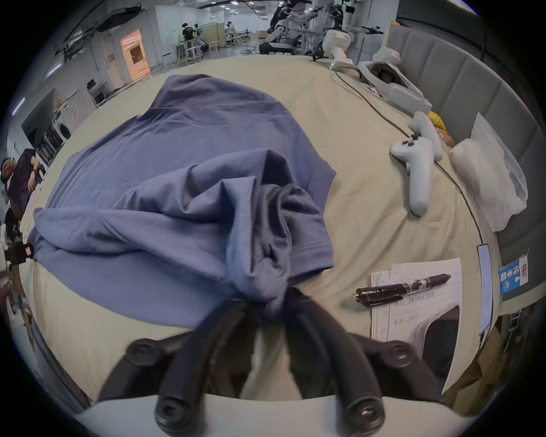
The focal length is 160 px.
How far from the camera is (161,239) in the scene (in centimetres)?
10.0

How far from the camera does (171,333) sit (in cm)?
8.3

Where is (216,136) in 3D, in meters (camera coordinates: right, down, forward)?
(-0.065, -0.094, 0.163)

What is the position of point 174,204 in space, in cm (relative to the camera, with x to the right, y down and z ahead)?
(-7.2, -1.0, 10.4)

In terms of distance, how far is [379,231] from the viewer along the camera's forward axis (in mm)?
128

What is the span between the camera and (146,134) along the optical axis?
16.6 centimetres

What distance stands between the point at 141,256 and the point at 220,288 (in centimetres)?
7.7

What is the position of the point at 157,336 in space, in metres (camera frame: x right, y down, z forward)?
(-0.091, 0.092, 0.082)

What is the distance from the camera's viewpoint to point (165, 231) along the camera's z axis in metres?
0.10

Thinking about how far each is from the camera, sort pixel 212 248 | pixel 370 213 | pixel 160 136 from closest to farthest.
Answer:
pixel 212 248
pixel 370 213
pixel 160 136

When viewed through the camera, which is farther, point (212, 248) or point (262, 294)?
point (212, 248)

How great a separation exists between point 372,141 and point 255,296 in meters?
0.24

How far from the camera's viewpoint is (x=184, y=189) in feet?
0.36

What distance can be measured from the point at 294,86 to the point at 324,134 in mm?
180

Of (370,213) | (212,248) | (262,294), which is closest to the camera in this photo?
(262,294)

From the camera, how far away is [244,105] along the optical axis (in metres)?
0.19

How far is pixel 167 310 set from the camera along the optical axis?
0.09m

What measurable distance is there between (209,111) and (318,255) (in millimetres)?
223

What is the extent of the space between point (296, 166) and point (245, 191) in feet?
0.23

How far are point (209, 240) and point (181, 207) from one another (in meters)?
0.03

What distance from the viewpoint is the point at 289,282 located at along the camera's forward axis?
0.336 ft

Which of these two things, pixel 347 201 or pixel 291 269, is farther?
pixel 347 201

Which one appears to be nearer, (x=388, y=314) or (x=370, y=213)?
(x=388, y=314)
